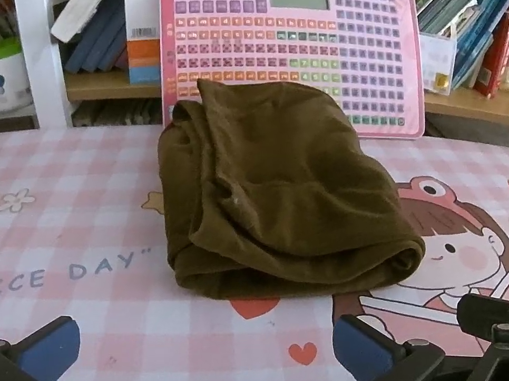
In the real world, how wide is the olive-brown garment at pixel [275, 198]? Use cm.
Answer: Around 16.2 cm across.
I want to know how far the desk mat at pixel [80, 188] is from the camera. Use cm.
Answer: It's 34.9 cm away.
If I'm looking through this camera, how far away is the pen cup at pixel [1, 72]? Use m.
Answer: The pen cup at pixel [1, 72] sits about 0.466 m away.
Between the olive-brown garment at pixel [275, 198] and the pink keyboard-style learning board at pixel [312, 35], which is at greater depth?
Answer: My answer is the pink keyboard-style learning board.
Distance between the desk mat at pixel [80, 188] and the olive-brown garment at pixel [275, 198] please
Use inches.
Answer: Approximately 7.5 in.
